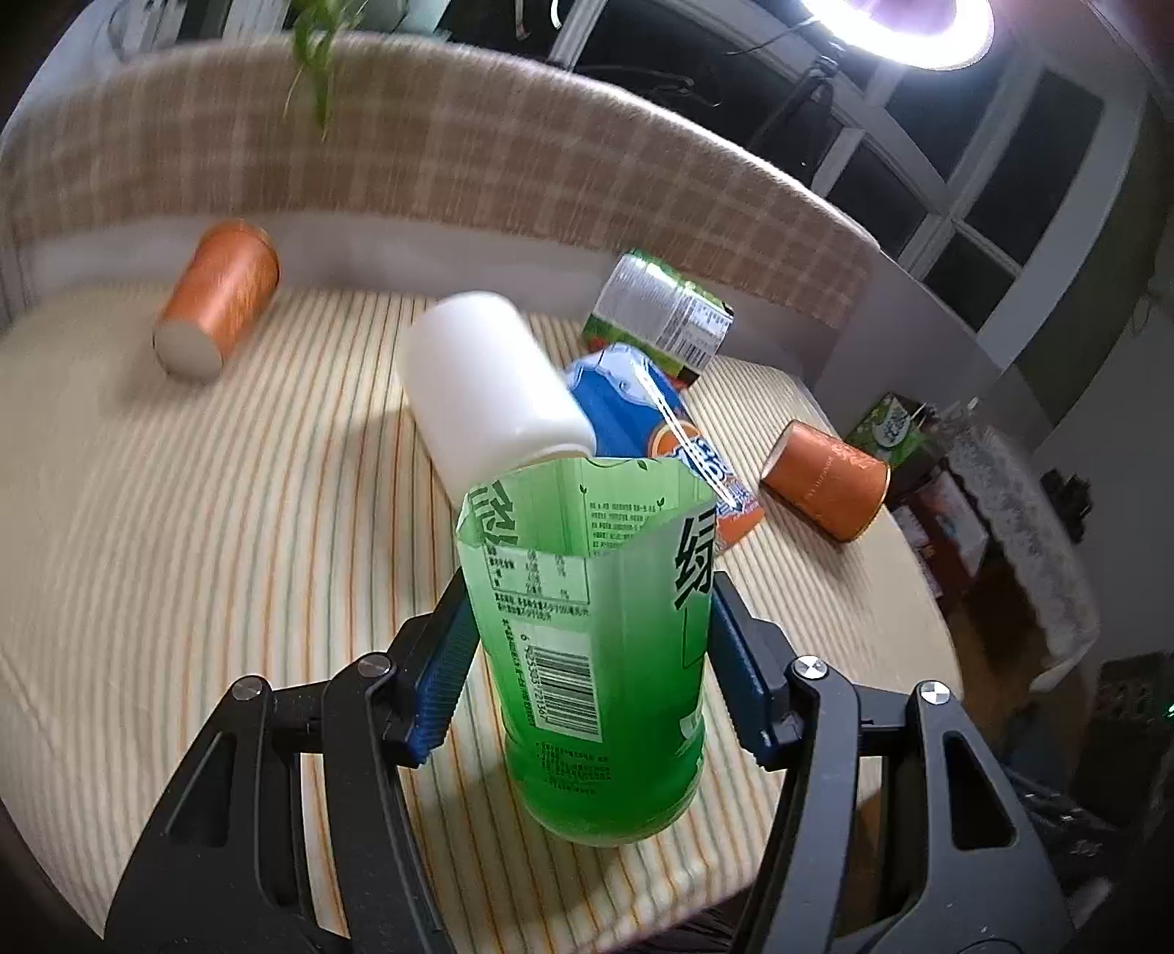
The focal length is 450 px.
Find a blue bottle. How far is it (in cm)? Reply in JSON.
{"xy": [646, 419], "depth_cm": 22.2}
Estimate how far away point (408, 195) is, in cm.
26.7
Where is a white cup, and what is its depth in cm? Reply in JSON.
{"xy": [492, 390], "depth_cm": 18.1}
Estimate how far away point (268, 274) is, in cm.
21.8
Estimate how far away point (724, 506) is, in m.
0.20
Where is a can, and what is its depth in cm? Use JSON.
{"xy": [661, 316], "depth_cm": 31.0}
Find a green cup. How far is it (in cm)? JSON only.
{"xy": [599, 646], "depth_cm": 8.3}
